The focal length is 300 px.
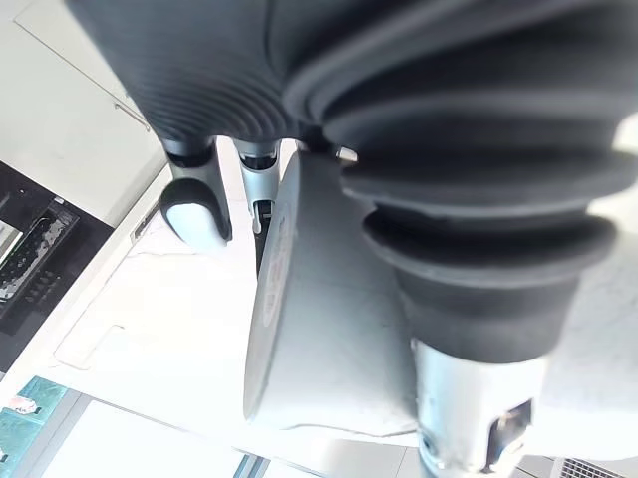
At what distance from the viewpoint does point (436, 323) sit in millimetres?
65

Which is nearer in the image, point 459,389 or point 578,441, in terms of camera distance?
point 459,389

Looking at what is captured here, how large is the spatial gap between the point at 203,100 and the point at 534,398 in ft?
0.352

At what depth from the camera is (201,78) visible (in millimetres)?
64

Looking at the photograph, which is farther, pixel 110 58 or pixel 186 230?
pixel 186 230

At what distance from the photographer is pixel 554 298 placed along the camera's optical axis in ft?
0.198

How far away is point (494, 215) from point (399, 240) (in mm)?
18

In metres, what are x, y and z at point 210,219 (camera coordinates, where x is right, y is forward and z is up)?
(-0.047, 0.121, 0.011)

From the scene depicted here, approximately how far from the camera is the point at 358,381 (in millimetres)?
78

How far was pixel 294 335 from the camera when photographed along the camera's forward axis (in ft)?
0.249

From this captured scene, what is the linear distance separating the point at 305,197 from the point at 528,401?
7.5 cm

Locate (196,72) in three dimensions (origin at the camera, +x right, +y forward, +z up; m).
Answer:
(-0.027, 0.062, 0.036)

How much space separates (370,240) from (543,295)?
0.036 meters

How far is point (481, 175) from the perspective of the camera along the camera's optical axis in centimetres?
4.5

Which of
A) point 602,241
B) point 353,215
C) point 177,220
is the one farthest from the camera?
point 177,220

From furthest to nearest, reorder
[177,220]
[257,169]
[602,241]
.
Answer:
1. [257,169]
2. [177,220]
3. [602,241]

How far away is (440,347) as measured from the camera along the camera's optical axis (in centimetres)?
6.6

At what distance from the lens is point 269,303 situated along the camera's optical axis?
90 millimetres

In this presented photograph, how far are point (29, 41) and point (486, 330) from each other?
130.7 centimetres

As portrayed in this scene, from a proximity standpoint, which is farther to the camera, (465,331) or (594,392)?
(594,392)

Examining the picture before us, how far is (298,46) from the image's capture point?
0.049m

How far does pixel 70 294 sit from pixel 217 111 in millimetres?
1101

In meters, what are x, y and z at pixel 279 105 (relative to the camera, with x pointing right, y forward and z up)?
(-0.011, 0.070, 0.033)
